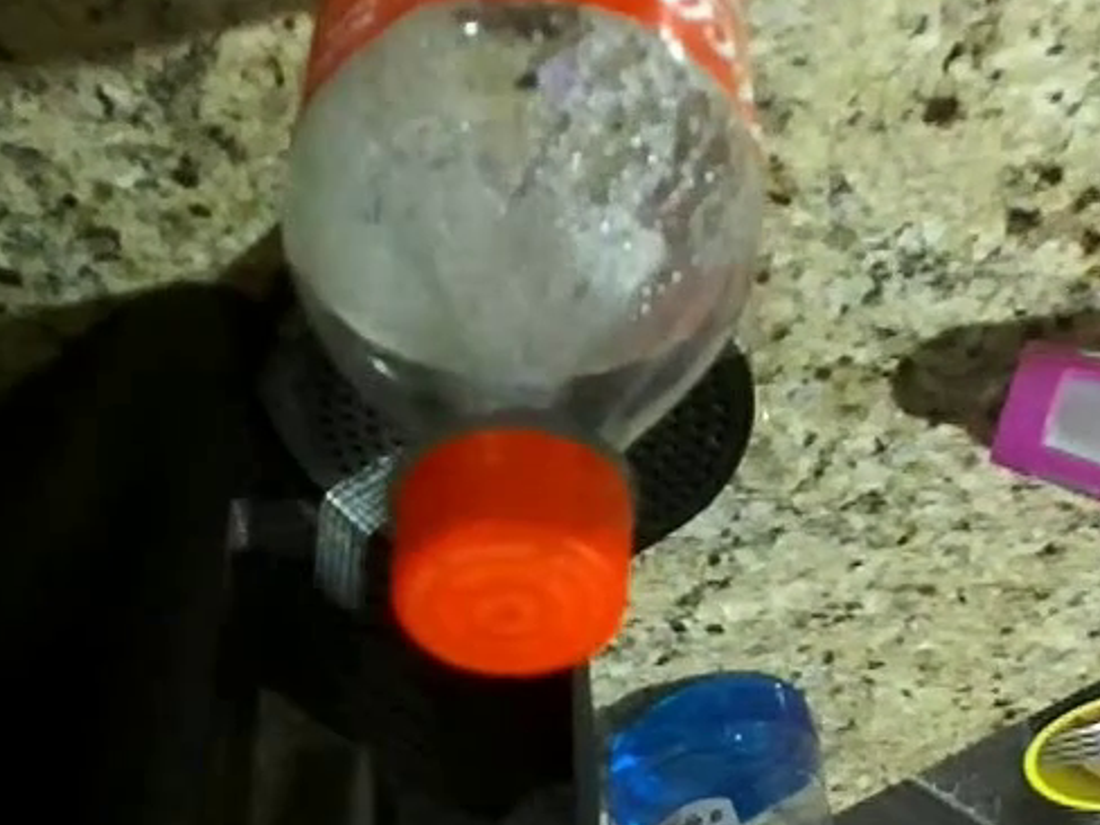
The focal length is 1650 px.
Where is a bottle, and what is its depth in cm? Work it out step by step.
Pixel: (530, 161)
Edges: (287, 253), (753, 253)
Size in the image = 753 - 287 = 466 px
Physical size ~ 6.8 cm
Depth = focal length * physical size / size in the image = 1650 * 6.8 / 466 = 24.1 cm
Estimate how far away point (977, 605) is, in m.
0.560
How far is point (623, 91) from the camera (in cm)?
22.4
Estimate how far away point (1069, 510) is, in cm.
52.0
